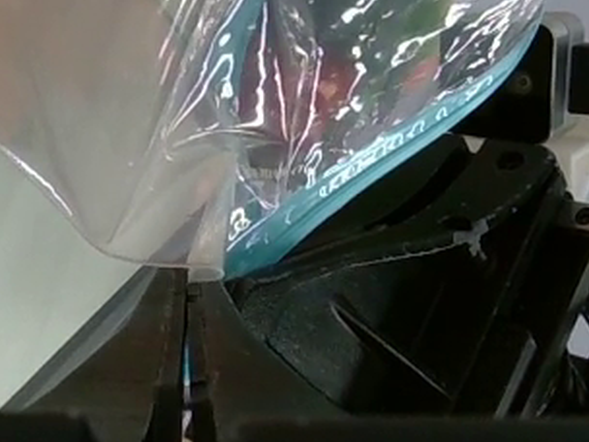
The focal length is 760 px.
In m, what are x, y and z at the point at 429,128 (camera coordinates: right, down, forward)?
(0.028, -0.019, 0.162)

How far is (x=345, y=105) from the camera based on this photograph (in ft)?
0.474

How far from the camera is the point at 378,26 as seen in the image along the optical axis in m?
0.136

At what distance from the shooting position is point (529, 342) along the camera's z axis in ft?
0.696

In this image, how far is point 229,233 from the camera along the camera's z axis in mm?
145

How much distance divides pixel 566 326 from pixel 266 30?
14.2cm

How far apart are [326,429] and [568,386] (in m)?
0.248

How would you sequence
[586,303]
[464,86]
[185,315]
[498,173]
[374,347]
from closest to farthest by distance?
[185,315], [464,86], [374,347], [498,173], [586,303]

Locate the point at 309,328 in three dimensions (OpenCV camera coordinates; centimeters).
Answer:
(0.3, 2.5, 18.0)

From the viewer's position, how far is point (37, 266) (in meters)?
0.295

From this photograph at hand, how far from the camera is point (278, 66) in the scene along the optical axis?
0.432 feet

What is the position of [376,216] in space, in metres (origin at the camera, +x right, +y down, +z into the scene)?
(0.022, -0.001, 0.209)

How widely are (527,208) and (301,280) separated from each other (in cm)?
8.4

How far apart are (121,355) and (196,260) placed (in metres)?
0.051

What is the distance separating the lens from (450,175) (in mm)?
233

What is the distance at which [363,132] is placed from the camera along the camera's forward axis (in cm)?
15.1

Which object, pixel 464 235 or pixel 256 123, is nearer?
pixel 256 123

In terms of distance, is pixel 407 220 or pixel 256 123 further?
pixel 407 220

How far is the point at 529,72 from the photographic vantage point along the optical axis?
254mm

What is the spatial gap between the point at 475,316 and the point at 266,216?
0.089m

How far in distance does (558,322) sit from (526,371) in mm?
17

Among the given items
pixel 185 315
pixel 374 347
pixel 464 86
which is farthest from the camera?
pixel 374 347

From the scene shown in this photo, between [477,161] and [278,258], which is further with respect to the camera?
[477,161]
